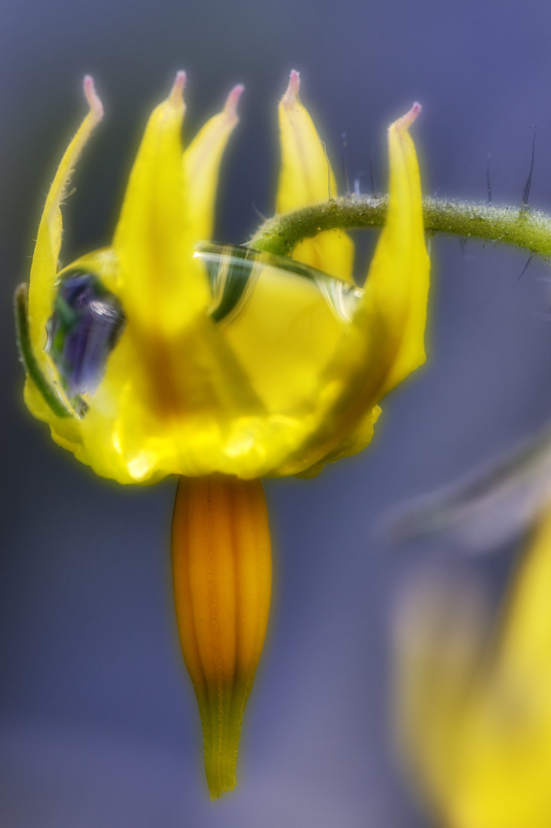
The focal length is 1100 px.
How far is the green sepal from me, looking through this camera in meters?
0.030 meters

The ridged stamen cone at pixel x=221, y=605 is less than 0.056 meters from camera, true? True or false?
true

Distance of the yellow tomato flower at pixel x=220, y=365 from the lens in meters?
0.029 meters

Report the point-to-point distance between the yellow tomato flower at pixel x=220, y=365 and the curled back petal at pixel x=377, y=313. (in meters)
0.004 meters

